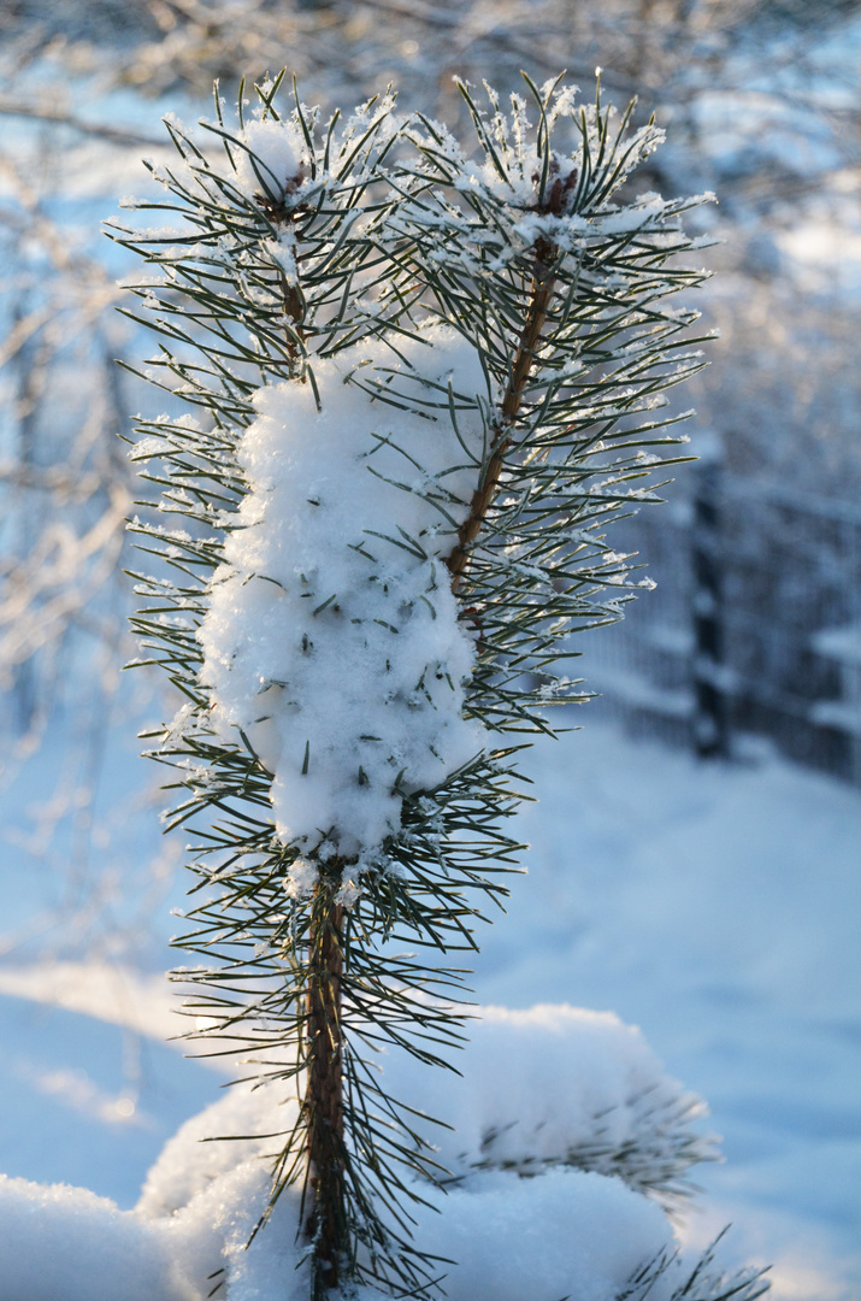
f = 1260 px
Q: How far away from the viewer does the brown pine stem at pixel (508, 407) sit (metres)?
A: The depth is 0.367 m.
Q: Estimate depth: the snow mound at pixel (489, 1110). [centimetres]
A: That's 49.1 cm.
